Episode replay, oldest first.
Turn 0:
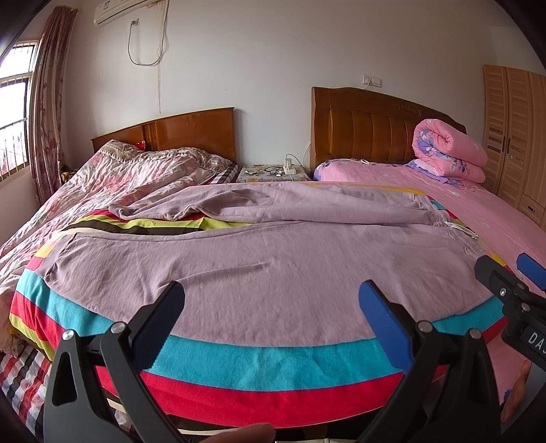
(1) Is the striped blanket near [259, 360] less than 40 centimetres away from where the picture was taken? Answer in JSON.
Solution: {"value": true}
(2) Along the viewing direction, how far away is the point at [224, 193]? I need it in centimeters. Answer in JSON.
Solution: {"value_cm": 49.1}
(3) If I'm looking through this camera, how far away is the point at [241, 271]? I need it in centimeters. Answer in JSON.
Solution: {"value_cm": 29.6}
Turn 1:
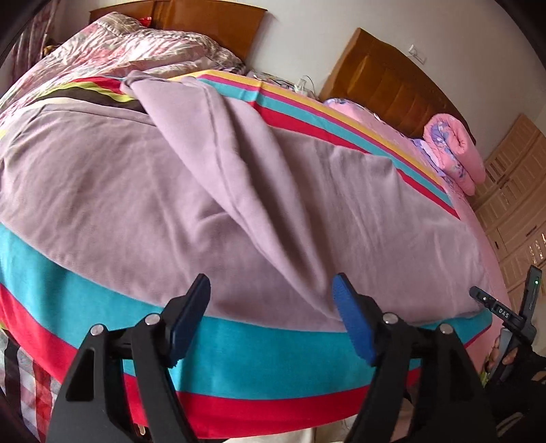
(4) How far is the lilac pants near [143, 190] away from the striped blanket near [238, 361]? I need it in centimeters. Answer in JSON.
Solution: {"value_cm": 15.1}
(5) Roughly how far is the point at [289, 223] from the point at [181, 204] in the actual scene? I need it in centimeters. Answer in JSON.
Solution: {"value_cm": 8.9}
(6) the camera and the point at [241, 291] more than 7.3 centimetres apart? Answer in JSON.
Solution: {"value": true}
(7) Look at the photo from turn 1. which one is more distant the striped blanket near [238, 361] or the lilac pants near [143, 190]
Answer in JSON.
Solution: {"value": "lilac pants"}
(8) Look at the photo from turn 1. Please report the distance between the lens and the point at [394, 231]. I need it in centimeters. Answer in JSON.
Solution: {"value_cm": 24.6}
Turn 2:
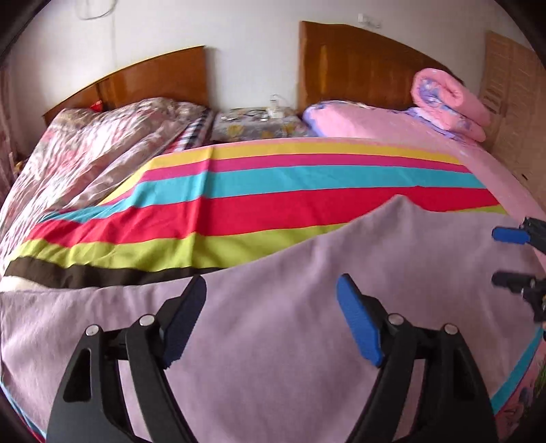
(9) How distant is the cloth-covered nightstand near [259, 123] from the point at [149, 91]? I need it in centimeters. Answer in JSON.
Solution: {"value_cm": 82.0}
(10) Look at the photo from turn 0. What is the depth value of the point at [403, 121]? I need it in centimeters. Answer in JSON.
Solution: {"value_cm": 136.6}
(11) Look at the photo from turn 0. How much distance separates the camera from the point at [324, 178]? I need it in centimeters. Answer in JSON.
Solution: {"value_cm": 129.5}
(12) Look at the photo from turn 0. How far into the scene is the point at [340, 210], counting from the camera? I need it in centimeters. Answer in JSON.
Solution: {"value_cm": 41.9}
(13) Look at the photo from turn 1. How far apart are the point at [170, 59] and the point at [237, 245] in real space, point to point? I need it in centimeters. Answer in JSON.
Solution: {"value_cm": 105.1}
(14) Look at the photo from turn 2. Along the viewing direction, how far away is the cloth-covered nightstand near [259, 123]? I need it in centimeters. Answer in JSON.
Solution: {"value_cm": 104.7}
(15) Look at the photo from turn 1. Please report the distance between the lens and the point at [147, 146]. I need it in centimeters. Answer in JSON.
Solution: {"value_cm": 17.9}
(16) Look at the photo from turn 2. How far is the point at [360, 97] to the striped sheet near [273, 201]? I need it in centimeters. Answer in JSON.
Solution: {"value_cm": 136.7}
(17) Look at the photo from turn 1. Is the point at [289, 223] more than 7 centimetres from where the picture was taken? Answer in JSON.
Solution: {"value": true}
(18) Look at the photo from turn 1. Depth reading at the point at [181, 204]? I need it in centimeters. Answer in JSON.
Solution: {"value_cm": 16.0}
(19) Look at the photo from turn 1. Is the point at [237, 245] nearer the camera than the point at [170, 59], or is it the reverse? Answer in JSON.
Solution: {"value": "point at [237, 245]"}
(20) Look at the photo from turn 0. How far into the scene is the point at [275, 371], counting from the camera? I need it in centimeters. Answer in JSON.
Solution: {"value_cm": 17.3}
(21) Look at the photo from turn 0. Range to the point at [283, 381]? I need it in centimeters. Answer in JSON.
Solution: {"value_cm": 16.1}
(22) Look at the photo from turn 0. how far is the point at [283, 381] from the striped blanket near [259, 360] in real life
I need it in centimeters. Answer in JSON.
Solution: {"value_cm": 3.4}
